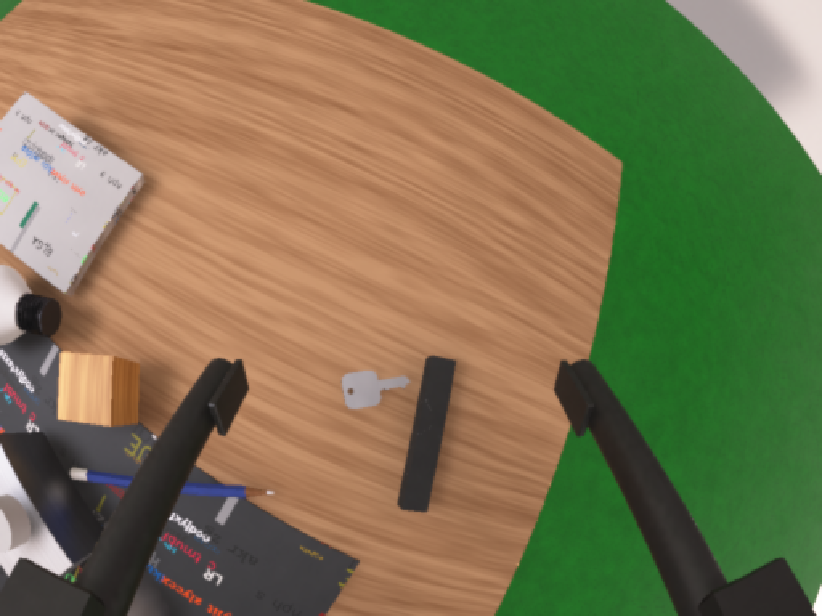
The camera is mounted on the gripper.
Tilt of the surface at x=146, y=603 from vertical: 18 degrees
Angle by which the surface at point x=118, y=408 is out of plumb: 2 degrees
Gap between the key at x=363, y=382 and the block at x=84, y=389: 138 mm
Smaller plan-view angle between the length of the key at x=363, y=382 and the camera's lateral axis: 11 degrees
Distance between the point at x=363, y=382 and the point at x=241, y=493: 107 mm
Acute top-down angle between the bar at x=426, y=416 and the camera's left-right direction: 79 degrees
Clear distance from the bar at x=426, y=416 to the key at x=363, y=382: 8 mm
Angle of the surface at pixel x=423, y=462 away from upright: 90 degrees
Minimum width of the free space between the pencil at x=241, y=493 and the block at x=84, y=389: 35 mm
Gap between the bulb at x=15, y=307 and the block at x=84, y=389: 24 mm
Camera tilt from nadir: 20 degrees
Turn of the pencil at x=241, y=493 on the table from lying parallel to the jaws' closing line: 2 degrees
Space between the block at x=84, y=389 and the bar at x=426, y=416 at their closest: 179 mm
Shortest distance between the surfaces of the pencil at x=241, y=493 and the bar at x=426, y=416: 80 mm
